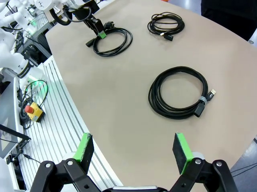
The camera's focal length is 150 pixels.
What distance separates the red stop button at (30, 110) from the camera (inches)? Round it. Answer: 24
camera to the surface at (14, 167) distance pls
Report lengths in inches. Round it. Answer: 22
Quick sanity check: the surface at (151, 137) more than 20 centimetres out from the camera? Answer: yes
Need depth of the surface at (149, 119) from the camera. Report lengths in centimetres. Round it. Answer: 36
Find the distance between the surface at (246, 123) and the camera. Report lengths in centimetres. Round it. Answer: 27
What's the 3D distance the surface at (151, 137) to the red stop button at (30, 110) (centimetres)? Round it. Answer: 63
